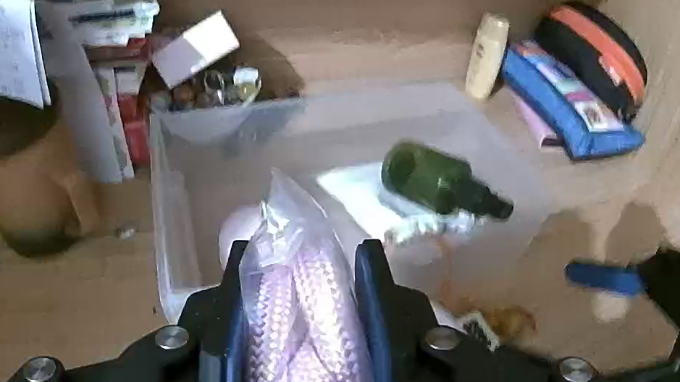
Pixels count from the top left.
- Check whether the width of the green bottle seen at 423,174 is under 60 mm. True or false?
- True
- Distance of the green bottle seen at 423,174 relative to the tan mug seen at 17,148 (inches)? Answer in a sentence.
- Going straight from the tan mug seen at 17,148 to the green bottle seen at 423,174 covers 10.3 in.
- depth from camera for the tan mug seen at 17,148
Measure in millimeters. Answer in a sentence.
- The depth of the tan mug seen at 17,148 is 234 mm.
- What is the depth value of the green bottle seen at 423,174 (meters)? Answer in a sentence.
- Seen from the camera, the green bottle seen at 423,174 lies at a depth of 0.283 m.
